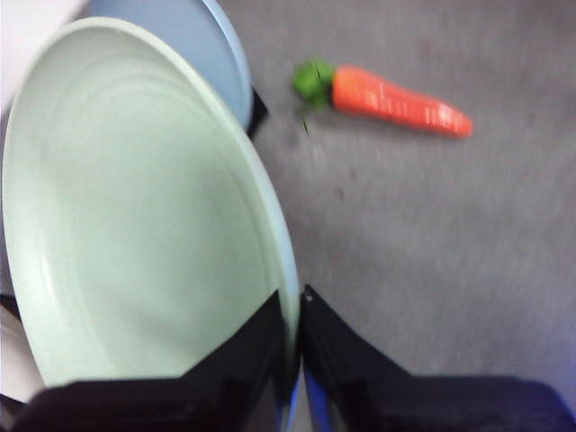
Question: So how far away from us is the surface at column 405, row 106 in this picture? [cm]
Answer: 38.6 cm

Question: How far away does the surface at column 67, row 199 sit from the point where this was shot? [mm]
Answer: 215 mm

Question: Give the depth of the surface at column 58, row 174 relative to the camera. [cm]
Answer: 21.3 cm

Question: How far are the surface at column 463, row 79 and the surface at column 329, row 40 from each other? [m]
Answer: 0.156 m

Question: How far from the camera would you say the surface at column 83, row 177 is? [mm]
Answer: 204 mm

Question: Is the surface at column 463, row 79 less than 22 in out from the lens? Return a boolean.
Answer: True

